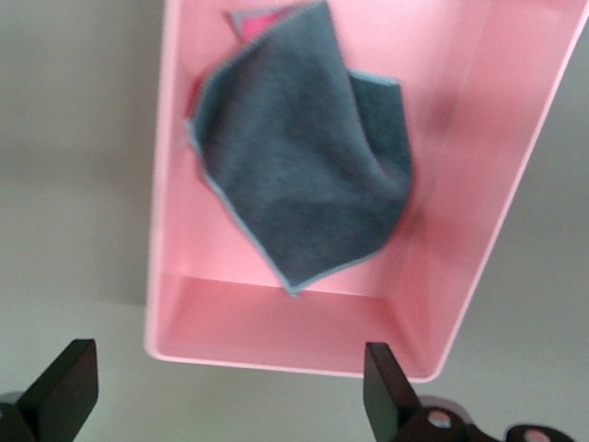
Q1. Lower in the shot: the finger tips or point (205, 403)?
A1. Point (205, 403)

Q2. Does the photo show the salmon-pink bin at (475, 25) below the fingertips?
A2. No

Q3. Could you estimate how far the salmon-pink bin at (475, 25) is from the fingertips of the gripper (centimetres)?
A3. About 32.9 centimetres

